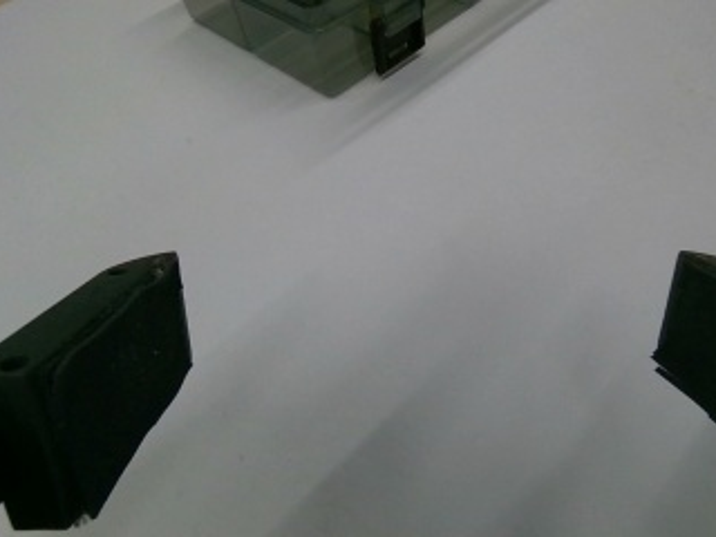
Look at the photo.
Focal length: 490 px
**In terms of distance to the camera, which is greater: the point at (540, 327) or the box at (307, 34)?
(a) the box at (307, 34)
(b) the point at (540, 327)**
(a)

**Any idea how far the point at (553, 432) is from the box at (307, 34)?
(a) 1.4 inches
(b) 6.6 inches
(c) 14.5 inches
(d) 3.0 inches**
(b)

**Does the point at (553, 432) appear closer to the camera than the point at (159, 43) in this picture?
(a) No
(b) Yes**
(b)

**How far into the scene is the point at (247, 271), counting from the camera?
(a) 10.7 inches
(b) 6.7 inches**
(b)

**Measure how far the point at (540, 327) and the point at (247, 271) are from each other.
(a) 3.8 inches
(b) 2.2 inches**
(a)

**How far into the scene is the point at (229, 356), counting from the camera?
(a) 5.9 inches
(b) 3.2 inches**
(a)

